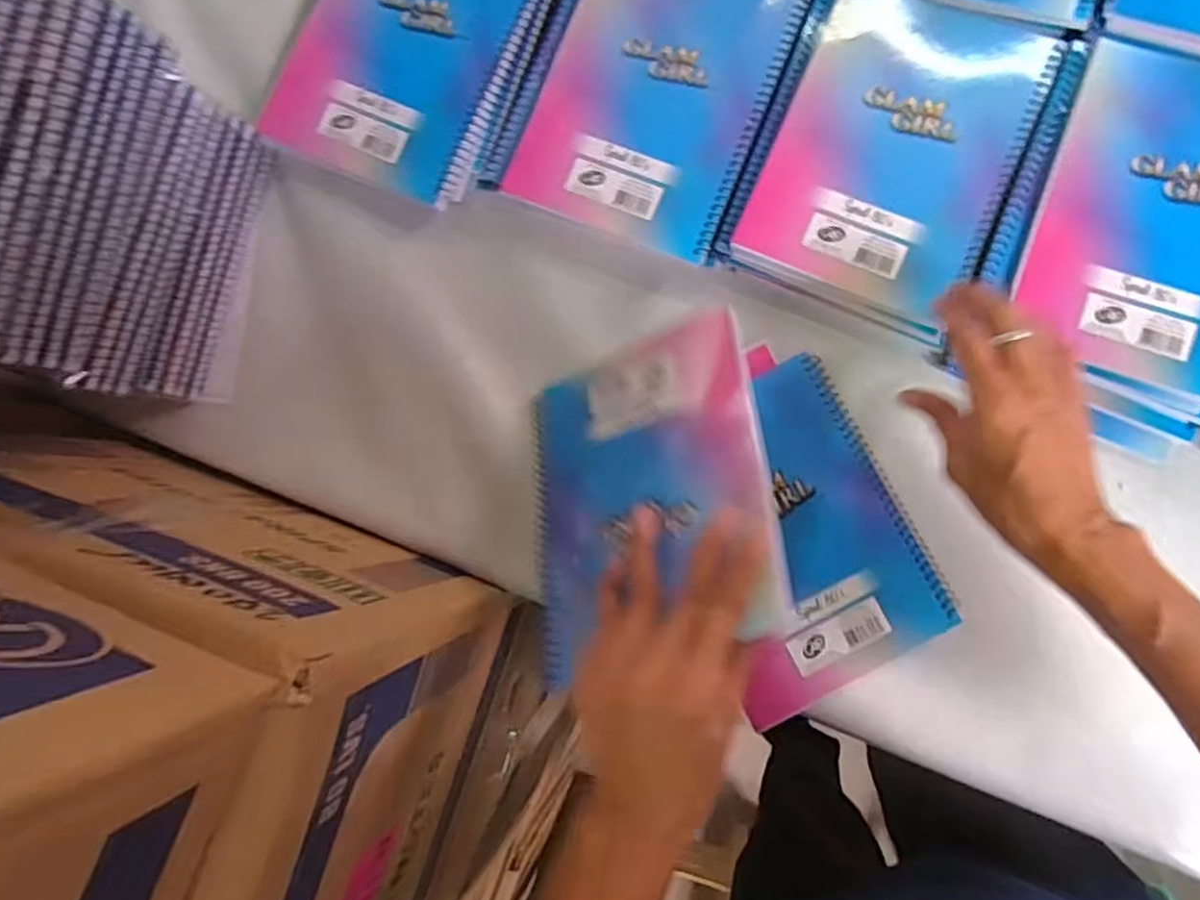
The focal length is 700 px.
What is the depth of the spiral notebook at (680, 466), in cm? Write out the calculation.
Edges: (697, 309), (761, 637)
True size ≈ 19.1 cm
Size in pixels = √((761 − 697)² + (637 − 309)²) = 334 px
Depth = focal length × true size / size in pixels = 700 × 19.1 / 334 = 40.0 cm
